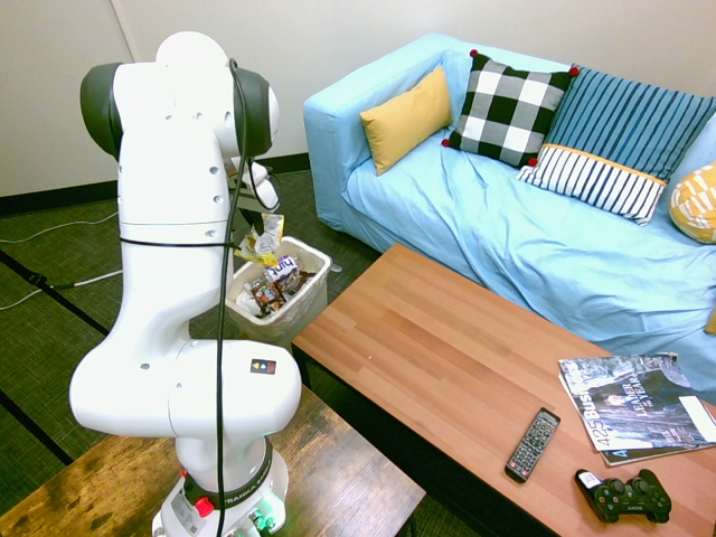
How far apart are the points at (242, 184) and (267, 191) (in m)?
0.060
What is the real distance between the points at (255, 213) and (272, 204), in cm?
9.5
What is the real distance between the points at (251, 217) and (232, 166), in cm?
24.3
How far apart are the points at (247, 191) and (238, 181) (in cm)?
4.6
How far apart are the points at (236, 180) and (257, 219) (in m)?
0.156
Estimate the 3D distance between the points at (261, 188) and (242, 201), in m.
0.097
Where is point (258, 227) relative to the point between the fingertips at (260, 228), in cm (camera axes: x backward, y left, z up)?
1.7, -0.1, 0.1
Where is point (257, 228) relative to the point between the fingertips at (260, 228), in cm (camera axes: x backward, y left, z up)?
1.9, 0.2, -0.2
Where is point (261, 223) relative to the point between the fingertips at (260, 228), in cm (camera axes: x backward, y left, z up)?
1.6, -0.6, 1.3
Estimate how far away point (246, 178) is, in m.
0.966
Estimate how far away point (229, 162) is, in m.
0.869
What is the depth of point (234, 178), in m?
0.975
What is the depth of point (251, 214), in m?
1.094
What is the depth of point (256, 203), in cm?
102.8
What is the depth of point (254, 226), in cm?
112.9
